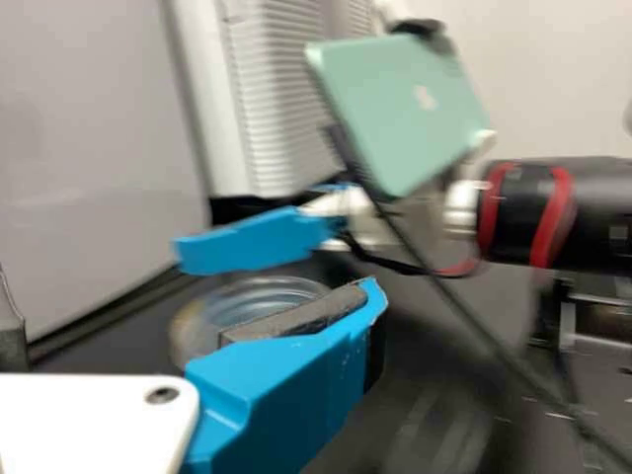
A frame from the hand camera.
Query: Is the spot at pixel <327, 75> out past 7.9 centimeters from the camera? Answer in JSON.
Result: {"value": true}
